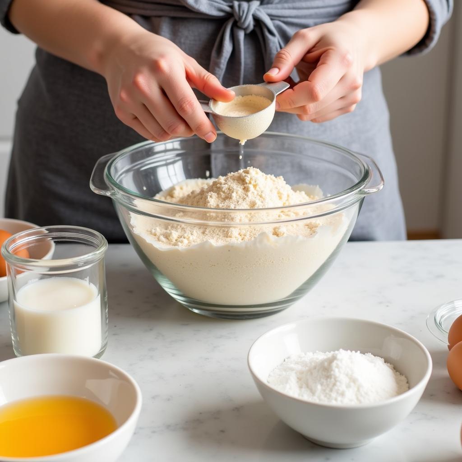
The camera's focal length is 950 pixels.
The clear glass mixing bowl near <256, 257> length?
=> I'd put the clear glass mixing bowl near <256, 257> at 25.6 cm.
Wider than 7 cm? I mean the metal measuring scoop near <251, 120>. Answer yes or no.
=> No
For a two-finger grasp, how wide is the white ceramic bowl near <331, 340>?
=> Looks like 14.3 cm.
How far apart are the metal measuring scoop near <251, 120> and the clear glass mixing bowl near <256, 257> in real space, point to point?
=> It comes to 13.9 cm.
